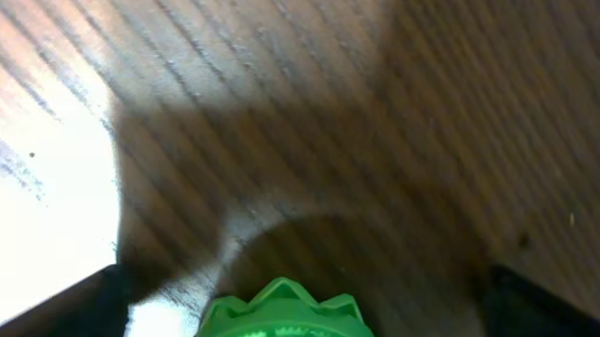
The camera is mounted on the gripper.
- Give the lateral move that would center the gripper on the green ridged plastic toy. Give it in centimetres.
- 0.2 centimetres to the left
